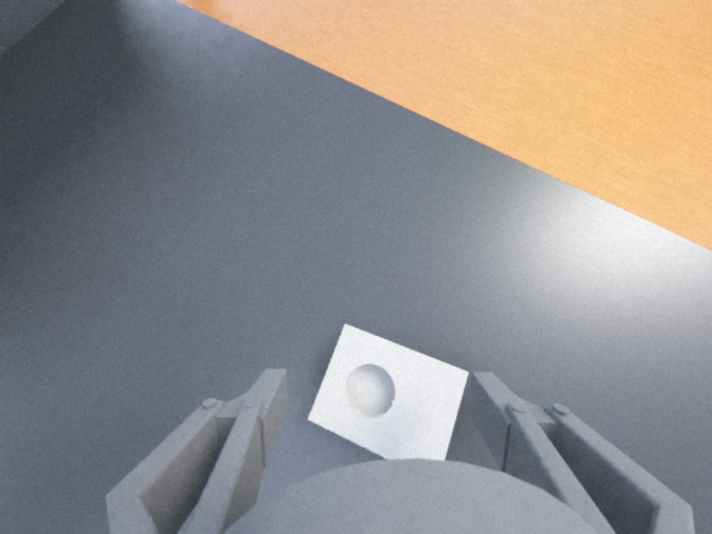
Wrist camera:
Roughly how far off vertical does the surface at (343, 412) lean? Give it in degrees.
90 degrees
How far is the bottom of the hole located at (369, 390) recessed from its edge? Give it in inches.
0.3in
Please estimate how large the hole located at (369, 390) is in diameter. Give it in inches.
1.2in
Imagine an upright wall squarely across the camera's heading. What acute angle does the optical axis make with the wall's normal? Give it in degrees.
71 degrees
